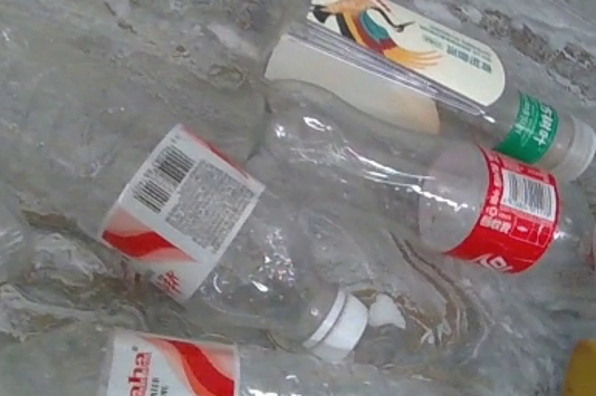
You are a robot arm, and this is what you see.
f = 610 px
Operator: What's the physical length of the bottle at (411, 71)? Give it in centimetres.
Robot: 21.1 cm
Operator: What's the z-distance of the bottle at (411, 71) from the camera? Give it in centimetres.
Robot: 31.6 cm
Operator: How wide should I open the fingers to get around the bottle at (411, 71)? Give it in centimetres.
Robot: 5.9 cm
